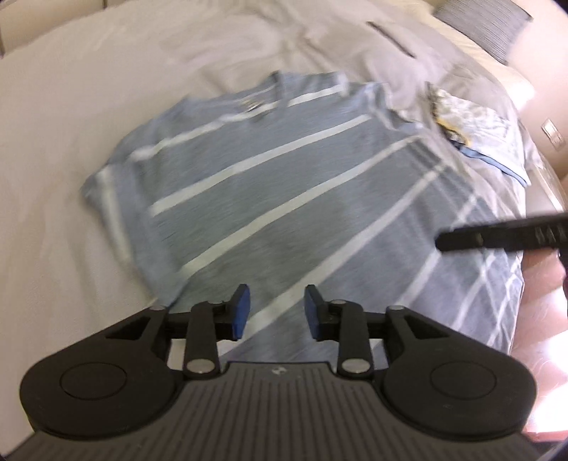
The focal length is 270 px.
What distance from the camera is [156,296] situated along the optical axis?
0.212 metres

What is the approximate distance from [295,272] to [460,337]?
18.6cm

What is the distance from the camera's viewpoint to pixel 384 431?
0.126ft

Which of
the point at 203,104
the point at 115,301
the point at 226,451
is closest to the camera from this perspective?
the point at 226,451

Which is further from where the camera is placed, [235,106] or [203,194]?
[235,106]

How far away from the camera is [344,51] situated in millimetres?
508

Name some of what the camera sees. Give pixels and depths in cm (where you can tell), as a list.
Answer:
- striped shirt (284, 184): 30.1 cm
- bed (53, 142)

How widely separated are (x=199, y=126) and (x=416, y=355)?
343mm

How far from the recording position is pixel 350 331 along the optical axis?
80 millimetres

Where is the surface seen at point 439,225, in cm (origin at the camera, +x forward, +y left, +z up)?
(30.6, -20.9, 0.8)

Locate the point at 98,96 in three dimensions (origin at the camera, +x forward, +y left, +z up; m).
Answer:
(0.315, 0.299, 0.220)

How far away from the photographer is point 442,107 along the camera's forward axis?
0.482 metres

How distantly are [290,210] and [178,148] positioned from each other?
0.157 metres

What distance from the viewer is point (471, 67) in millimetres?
708

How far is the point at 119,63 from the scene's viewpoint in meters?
0.369

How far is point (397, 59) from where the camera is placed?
1.723ft

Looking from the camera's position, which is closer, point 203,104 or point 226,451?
point 226,451

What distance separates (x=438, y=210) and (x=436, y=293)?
0.414ft
